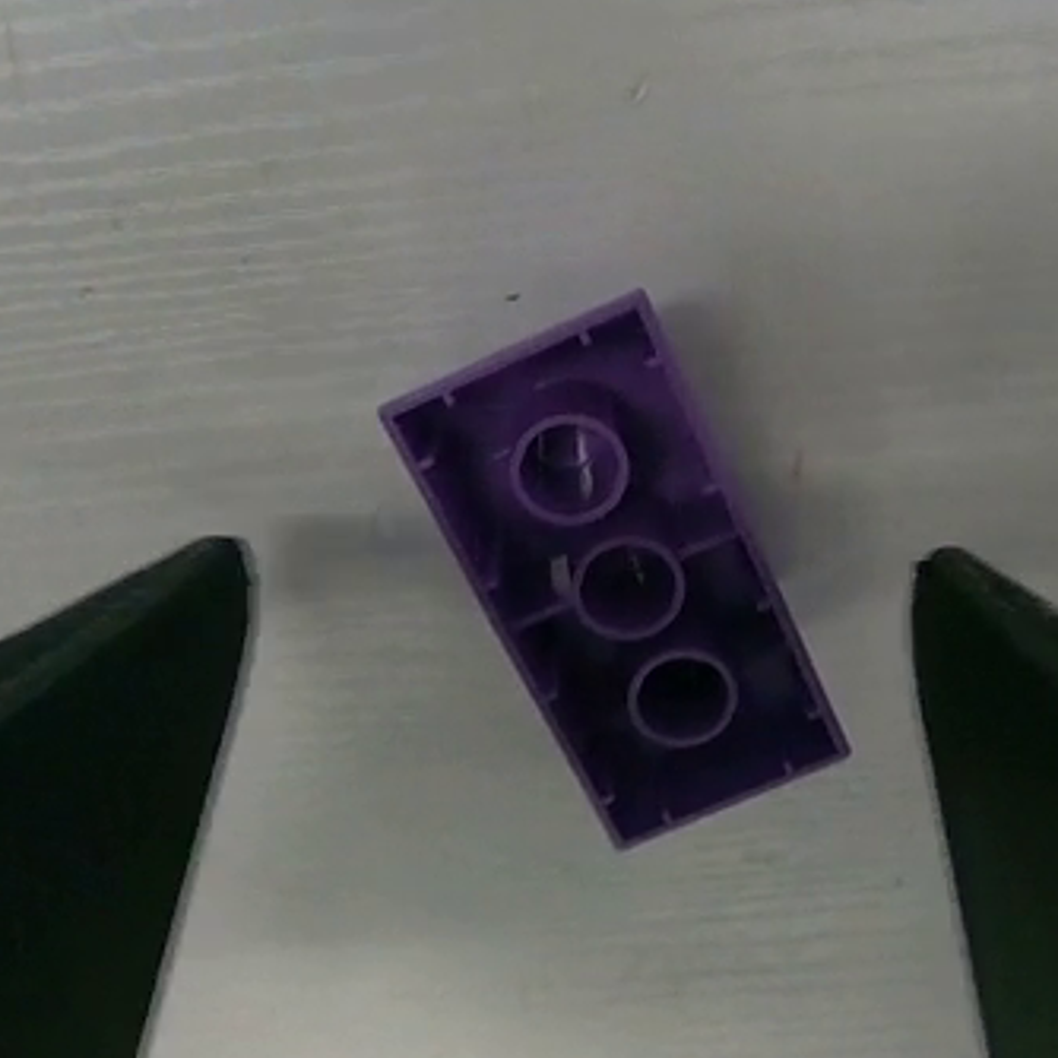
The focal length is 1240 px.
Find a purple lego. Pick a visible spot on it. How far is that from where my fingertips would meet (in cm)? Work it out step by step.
Where the fingertips would meet: pixel (571, 569), depth ≈ 14.9 cm
Purple lego: pixel (562, 464), depth ≈ 14.1 cm
Ahead = object depth - fingertip depth = 14.1 - 14.9 = -0.8 cm
Right of the fingertips ≈ -0.1 cm
Down from the fingertips ≈ -1.3 cm
Distance = √(ahead² + right² + down²) = √((-0.8)² + (-0.1)² + (-1.3)²) = 1.5 cm
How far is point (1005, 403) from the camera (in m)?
0.16
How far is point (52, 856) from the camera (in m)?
0.09
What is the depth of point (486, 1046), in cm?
19.0
